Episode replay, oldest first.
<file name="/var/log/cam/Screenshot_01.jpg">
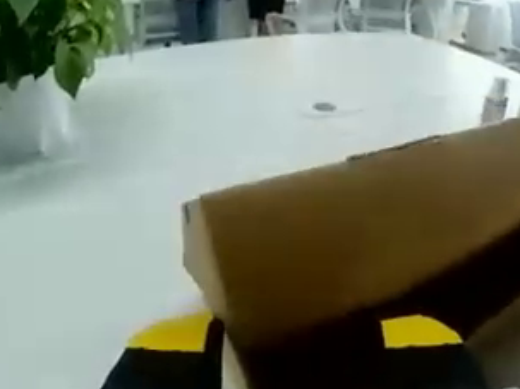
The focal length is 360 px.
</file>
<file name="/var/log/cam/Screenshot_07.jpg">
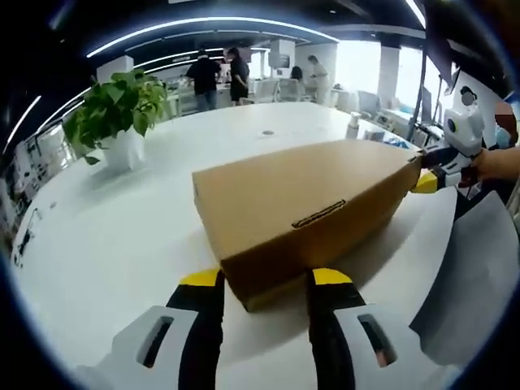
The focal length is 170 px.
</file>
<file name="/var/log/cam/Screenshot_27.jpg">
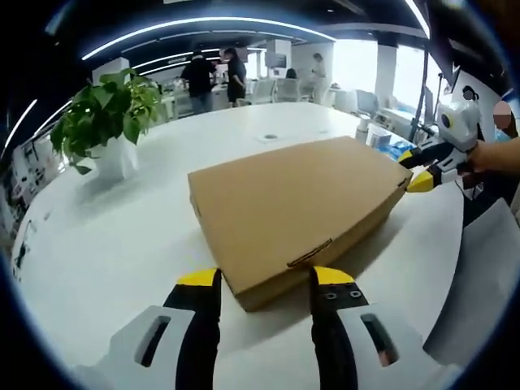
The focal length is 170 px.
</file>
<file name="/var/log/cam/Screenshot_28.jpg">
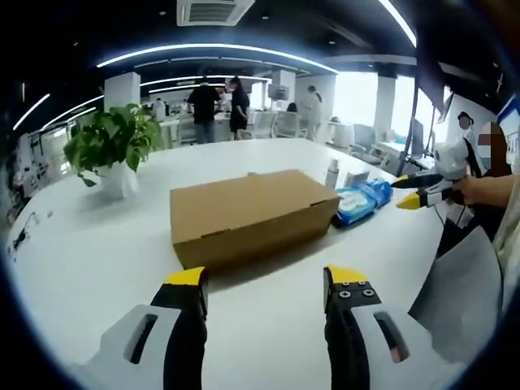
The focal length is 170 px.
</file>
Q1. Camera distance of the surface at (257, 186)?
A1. roughly 32.8 centimetres

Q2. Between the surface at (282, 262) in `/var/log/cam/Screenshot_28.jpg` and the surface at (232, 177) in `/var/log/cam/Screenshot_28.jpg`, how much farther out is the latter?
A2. roughly 29.7 centimetres

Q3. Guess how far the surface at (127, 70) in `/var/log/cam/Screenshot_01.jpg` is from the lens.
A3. roughly 81.2 centimetres

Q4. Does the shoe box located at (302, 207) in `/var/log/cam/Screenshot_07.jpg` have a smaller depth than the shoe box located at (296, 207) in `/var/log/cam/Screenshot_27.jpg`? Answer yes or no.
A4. yes

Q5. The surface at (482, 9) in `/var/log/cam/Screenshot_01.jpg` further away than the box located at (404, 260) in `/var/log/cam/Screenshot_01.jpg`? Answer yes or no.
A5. yes

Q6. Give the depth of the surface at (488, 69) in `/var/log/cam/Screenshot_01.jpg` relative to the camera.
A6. roughly 81.8 centimetres

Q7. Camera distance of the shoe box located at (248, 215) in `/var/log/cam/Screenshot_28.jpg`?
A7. roughly 24.7 centimetres

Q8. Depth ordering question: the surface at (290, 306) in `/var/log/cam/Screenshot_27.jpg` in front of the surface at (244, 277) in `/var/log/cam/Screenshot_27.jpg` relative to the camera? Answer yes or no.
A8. no

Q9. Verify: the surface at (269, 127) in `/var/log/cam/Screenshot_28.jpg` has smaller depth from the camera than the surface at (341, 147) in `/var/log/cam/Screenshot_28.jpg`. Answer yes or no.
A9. yes

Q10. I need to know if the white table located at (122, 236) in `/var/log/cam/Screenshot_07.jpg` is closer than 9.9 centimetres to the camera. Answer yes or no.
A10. no

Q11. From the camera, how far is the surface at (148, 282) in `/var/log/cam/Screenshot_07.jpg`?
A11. roughly 16.6 centimetres

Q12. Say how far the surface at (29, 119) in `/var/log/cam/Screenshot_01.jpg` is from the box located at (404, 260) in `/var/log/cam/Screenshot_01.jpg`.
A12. roughly 52.4 centimetres

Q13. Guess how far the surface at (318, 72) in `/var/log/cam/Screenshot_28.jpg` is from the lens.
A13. roughly 480.2 centimetres

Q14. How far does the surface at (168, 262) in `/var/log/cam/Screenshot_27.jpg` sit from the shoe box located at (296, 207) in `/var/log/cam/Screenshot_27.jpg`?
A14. roughly 18.6 centimetres

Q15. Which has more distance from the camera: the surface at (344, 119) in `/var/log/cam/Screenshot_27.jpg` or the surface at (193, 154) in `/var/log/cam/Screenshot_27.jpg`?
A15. the surface at (344, 119) in `/var/log/cam/Screenshot_27.jpg`

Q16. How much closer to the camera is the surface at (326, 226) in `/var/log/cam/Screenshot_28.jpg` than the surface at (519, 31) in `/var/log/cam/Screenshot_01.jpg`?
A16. 175.0 centimetres

